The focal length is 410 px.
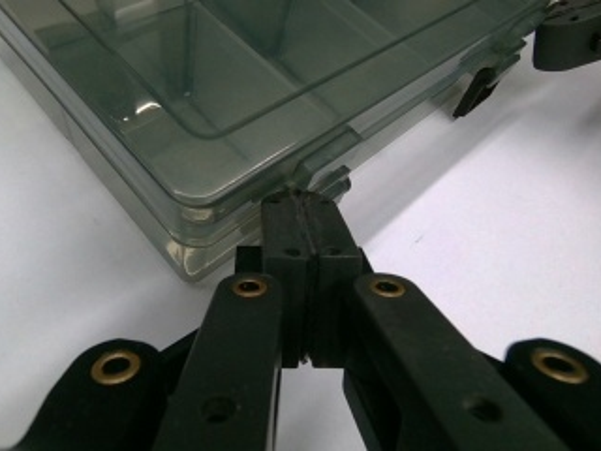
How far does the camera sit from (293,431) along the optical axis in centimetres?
11.0

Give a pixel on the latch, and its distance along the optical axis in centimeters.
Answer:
(320, 175), 10.0 centimeters

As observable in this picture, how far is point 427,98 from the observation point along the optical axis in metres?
0.152

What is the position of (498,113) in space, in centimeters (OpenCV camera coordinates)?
(9.6, -5.5, 20.7)

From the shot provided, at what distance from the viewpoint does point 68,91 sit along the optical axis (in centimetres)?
9.6

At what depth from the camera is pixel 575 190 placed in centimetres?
19.3

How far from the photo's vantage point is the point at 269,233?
84 mm

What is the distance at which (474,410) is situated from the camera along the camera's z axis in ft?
0.167

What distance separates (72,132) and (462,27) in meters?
0.136

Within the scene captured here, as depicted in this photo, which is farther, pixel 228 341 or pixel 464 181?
pixel 464 181

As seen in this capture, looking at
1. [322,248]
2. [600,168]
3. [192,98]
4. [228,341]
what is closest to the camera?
[228,341]

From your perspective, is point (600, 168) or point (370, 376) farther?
point (600, 168)

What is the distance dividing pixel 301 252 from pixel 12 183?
0.338 feet

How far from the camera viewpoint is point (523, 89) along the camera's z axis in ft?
0.734

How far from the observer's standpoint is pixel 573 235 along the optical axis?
17.8 centimetres

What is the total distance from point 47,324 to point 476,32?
0.544ft

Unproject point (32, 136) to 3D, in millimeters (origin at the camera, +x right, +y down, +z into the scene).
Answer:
(-92, -31, 132)

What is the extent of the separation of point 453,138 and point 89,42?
0.496ft
